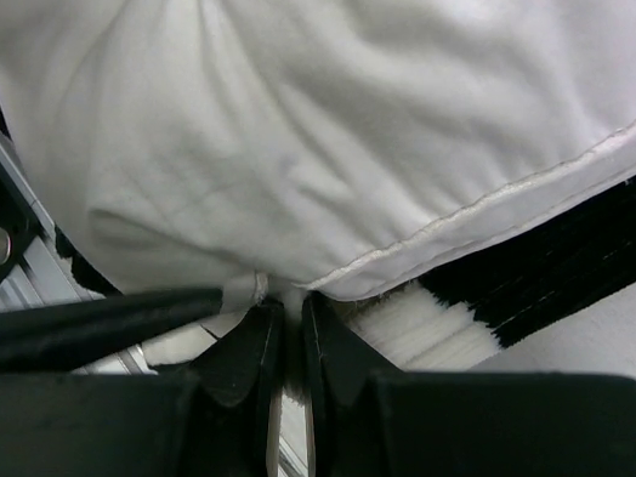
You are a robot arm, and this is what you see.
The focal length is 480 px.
### Work out whether the point at column 299, row 414 or the point at column 425, row 18 is the more distant one.
point at column 299, row 414

### How much depth separates the point at column 433, row 56 from the point at column 108, row 254 (inches)?
1.3

### Is the camera more than 9 in away from the point at column 478, row 159? Reply YES or NO.
NO

